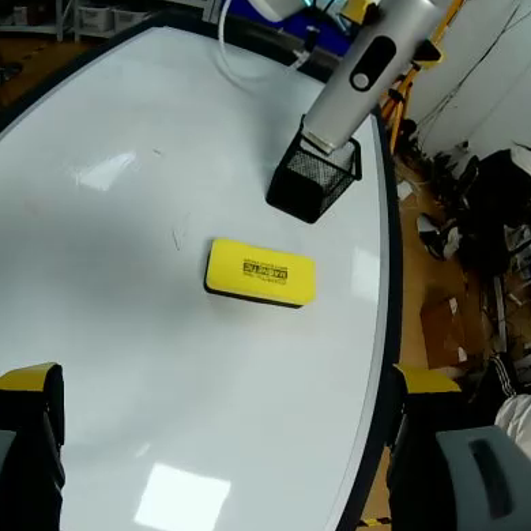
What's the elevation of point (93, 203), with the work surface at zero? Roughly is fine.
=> Its height is 0 centimeters.
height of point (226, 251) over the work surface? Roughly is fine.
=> Its height is 2 centimeters.
